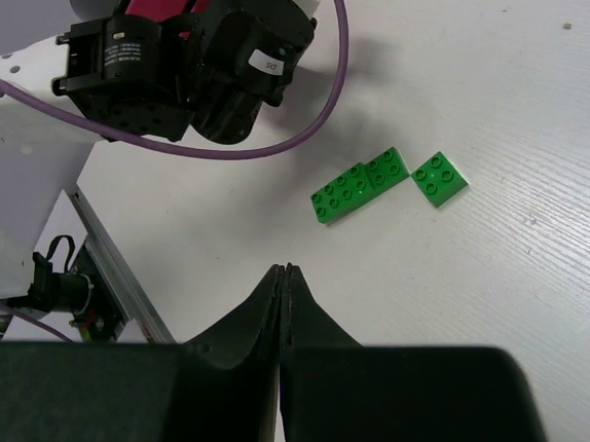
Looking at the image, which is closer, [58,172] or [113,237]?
[113,237]

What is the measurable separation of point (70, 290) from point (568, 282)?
2.138ft

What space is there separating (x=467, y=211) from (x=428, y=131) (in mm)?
86

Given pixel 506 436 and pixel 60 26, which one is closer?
pixel 506 436

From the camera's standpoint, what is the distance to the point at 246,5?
259 mm

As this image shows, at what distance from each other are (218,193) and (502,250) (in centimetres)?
35.2

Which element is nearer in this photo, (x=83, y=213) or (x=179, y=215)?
(x=179, y=215)

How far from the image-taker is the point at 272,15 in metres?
0.269

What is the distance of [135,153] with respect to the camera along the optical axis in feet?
2.316

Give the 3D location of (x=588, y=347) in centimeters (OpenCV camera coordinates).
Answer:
(19.2, 8.3, 25.5)

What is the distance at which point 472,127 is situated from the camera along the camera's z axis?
13.36 inches

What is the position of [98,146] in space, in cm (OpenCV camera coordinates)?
(-39.5, -14.9, 81.4)

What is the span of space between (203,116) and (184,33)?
0.218ft

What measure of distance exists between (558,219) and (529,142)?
65mm

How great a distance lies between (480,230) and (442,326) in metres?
0.082

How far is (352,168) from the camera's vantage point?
0.382 meters

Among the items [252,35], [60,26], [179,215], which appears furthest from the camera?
[60,26]

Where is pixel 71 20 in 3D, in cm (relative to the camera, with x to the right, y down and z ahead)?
(-40.5, -36.4, 73.8)

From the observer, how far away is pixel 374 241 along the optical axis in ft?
1.224

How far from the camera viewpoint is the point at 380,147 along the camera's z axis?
39.3 cm

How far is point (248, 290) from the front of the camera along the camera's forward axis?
1.509ft

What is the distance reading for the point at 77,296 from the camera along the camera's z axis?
0.638 meters

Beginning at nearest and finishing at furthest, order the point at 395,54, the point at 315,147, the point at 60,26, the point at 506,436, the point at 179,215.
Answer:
1. the point at 506,436
2. the point at 395,54
3. the point at 315,147
4. the point at 179,215
5. the point at 60,26
